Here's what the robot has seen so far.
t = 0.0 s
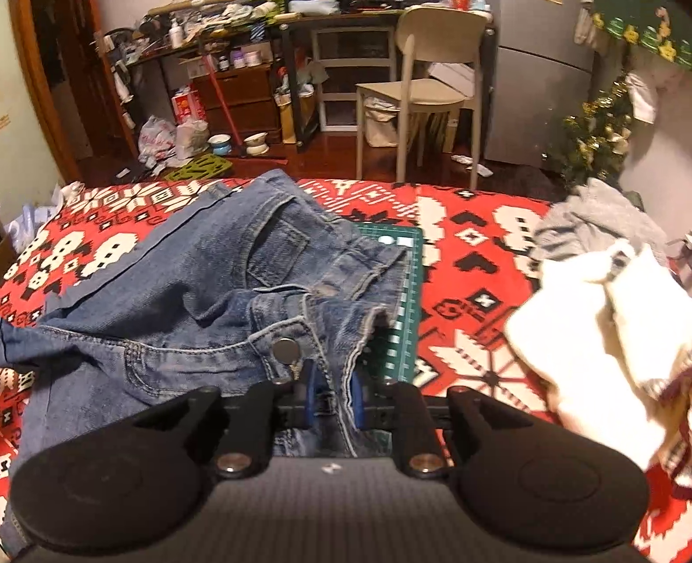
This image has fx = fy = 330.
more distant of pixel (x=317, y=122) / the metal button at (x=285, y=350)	Pixel (x=317, y=122)
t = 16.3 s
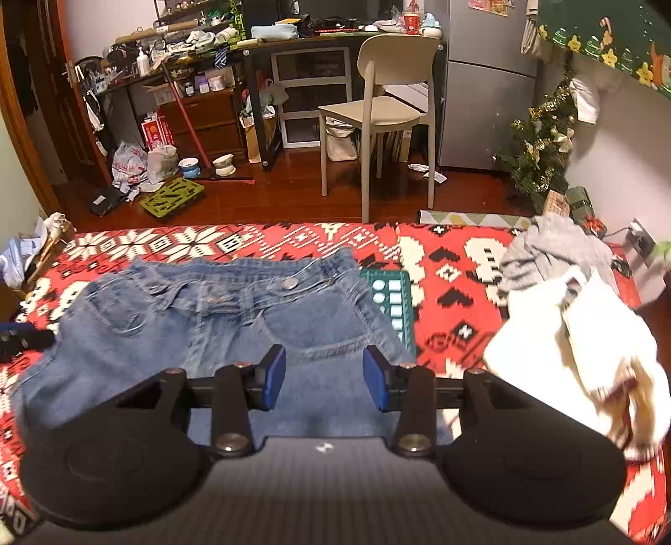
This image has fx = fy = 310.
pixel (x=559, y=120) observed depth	94.7 cm
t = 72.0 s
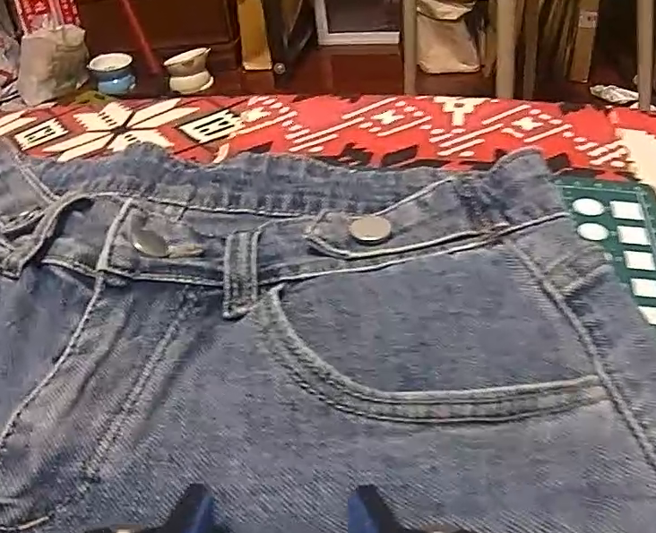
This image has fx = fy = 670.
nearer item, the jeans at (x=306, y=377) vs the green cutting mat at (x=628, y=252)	The jeans
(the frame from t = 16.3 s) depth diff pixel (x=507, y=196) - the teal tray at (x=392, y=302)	103.1 cm
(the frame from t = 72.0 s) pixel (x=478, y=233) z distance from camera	25.9 cm
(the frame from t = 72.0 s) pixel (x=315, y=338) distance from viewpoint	22.1 cm
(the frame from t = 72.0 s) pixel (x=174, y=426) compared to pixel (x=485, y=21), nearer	Pixel (x=174, y=426)
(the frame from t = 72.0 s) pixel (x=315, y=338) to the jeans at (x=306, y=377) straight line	1.7 cm
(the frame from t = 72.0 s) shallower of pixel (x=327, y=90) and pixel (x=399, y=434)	Pixel (x=399, y=434)
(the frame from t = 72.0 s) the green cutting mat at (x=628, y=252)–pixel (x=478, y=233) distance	6.8 cm
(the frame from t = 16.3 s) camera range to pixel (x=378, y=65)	80.3 cm
